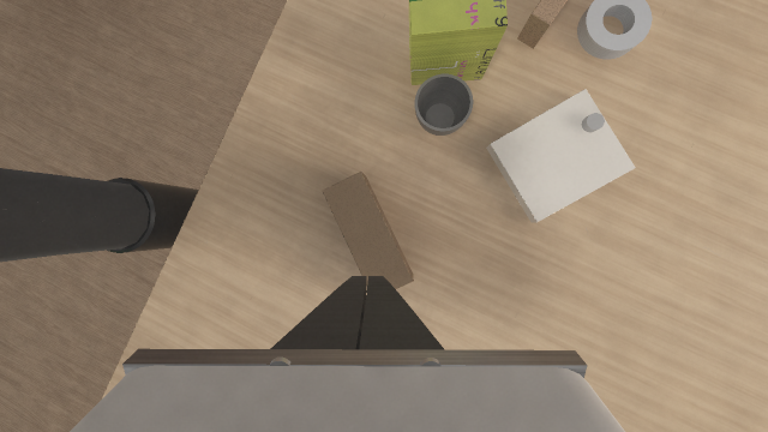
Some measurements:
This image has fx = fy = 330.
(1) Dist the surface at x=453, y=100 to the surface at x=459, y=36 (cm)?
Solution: about 8.4 centimeters
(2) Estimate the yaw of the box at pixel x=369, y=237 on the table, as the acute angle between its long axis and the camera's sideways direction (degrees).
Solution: about 64°
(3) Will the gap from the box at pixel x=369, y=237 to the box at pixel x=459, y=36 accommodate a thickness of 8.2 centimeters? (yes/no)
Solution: yes
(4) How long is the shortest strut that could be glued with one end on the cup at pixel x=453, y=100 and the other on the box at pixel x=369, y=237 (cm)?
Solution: about 7.9 centimeters
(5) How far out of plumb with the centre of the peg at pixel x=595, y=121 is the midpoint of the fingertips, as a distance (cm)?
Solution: about 24.1 centimeters
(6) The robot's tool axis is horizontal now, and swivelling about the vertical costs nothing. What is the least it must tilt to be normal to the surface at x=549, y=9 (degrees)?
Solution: about 89°
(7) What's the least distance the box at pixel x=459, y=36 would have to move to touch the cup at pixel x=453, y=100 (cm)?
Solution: about 1.1 centimeters
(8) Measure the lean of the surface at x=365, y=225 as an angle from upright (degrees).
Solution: about 90°
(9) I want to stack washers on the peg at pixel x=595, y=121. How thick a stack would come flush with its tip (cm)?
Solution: about 1.0 centimeters
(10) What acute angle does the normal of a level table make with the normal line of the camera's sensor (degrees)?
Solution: about 5°
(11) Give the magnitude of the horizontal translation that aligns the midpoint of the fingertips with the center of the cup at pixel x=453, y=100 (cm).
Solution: about 15.3 centimeters
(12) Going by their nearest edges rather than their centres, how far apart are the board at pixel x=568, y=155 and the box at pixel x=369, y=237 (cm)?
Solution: about 13.7 centimeters
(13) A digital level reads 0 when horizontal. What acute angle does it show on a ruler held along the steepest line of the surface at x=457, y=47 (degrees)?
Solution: about 90°
